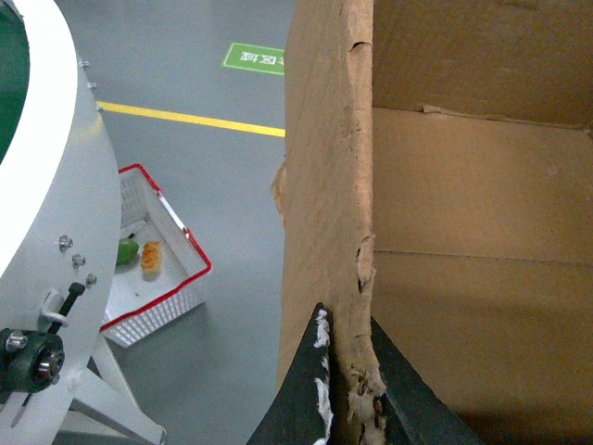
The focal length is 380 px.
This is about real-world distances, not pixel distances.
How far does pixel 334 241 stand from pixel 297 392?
0.037 m

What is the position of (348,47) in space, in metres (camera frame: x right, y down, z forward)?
(0.011, -0.045, 0.091)

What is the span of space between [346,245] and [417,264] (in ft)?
0.728

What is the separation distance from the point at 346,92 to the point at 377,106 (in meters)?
0.271

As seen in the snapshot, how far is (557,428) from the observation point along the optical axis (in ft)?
0.834

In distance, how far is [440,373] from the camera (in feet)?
0.837

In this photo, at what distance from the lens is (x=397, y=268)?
0.281 meters

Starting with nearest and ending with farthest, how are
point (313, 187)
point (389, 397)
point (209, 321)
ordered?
point (389, 397) < point (313, 187) < point (209, 321)

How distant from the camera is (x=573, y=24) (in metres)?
0.263

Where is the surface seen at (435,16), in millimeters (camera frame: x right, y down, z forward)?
(91, -149, 257)

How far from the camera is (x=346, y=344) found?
0.075m

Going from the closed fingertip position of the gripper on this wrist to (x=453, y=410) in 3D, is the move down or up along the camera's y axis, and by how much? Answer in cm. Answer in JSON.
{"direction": "down", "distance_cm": 9.7}

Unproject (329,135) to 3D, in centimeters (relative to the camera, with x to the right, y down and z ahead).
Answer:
(0.7, -2.6, 10.1)

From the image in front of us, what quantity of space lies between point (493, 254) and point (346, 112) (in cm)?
26.2

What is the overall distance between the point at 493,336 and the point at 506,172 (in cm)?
15.3

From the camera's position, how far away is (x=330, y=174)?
0.097 meters

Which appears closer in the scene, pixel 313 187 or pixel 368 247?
pixel 368 247

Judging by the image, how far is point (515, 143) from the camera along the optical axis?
0.352m

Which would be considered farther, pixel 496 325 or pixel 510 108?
pixel 510 108

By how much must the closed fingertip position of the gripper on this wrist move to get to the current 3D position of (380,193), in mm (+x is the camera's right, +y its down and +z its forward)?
(53, -54, 205)

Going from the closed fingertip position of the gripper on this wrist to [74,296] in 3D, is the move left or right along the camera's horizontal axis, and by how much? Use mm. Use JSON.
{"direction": "left", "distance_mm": 251}

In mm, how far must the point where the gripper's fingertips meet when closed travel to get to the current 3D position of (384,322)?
173

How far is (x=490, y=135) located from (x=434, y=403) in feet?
1.140

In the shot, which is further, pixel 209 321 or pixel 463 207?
pixel 209 321

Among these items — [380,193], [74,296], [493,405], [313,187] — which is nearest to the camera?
[313,187]

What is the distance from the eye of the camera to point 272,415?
61mm

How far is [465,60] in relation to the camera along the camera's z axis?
0.293 metres
